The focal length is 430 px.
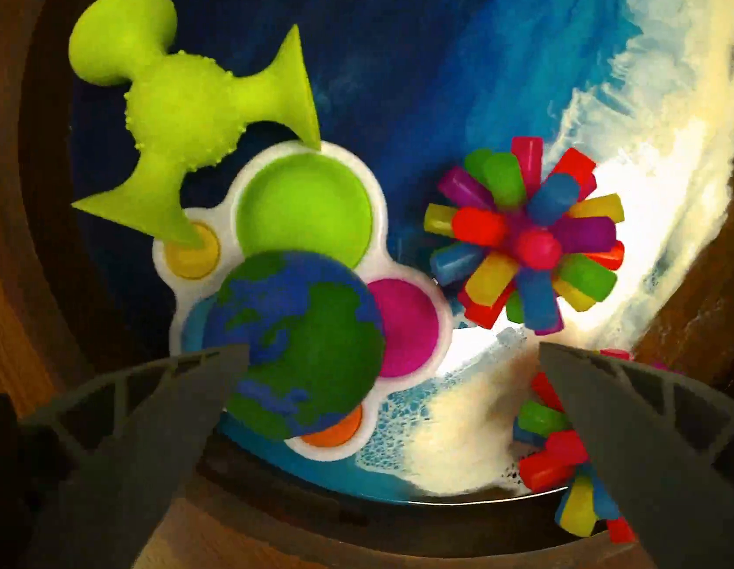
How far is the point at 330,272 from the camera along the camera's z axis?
0.445 feet

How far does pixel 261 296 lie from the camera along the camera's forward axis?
0.422 feet

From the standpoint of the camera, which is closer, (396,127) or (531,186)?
(531,186)

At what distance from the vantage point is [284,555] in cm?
22.2

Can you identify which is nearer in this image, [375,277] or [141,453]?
[141,453]

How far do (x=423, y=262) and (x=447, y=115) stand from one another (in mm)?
70

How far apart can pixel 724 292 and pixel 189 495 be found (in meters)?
0.26

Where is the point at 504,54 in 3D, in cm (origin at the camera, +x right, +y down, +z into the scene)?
(6.5, -10.8, 18.4)

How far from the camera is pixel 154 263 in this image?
19.2cm

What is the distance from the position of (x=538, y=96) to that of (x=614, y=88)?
40 millimetres

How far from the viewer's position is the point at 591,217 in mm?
131

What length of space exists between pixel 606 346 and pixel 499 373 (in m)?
0.05

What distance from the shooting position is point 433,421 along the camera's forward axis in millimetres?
200

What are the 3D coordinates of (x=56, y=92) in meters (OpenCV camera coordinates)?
(-0.153, -0.090, 0.184)

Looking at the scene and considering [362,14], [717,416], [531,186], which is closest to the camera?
[717,416]

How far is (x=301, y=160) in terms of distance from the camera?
0.18 metres

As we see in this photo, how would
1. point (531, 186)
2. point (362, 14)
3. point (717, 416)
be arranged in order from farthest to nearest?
point (362, 14) → point (531, 186) → point (717, 416)

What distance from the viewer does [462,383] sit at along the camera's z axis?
0.20 m

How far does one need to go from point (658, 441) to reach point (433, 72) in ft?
0.58

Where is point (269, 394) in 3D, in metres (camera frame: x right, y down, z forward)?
(-0.028, 0.032, 0.126)

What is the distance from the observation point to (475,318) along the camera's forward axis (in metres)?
0.15

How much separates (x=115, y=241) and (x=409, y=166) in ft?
0.47
